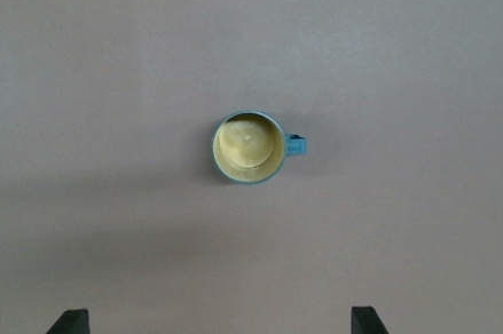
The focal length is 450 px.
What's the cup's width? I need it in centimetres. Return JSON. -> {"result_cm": 9.1}
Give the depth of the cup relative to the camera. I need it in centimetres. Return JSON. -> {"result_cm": 57.1}
